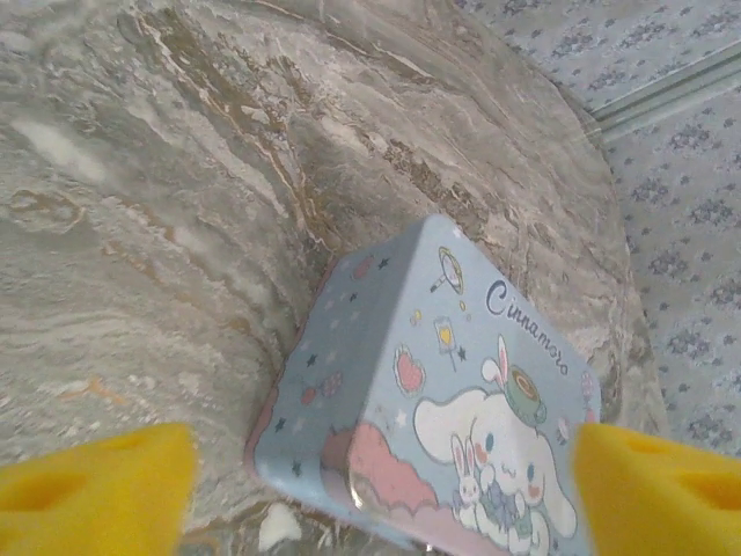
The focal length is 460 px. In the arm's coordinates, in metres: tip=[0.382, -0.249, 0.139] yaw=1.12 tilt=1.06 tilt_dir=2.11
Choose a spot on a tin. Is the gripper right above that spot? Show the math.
Tin: pixel (463, 349)
Going straight down, the gripper lands at: (165, 451)
Gap right in the picture ≈ 0.092 m
Gap up in the picture ≈ 0.042 m
Picture right, in the arm's axes = (cos(yaw), sin(yaw)) = (cos(1.12), sin(1.12)) = (0.436, 0.900)
Picture up, in the arm's axes = (-sin(yaw), cos(yaw)) = (-0.900, 0.436)
Move = gap right * picture right + gap up * picture up = 0.092 * (0.436, 0.900) + 0.042 * (-0.900, 0.436) = (0.002, 0.101) m
New position = tip + move = (0.382, -0.249) + (0.002, 0.101) = (0.384, -0.148) m
Distance to move = sqrt(0.002^2 + 0.101^2) = 0.101 m
Lined up (within 0.02 m)? 0.101 >= 0.02, so no
